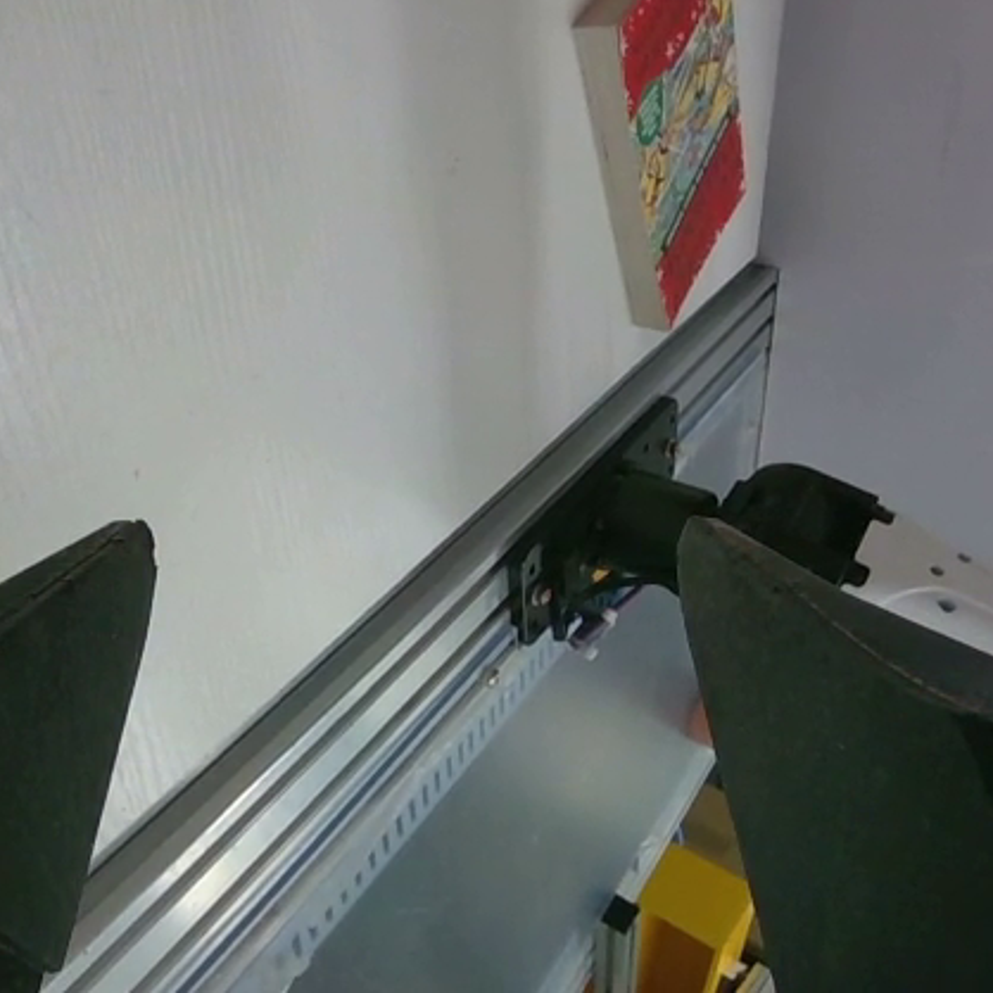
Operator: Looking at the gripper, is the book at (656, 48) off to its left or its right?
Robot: I'm going with right.
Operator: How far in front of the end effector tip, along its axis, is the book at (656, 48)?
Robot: About 34.5 cm, forward only.
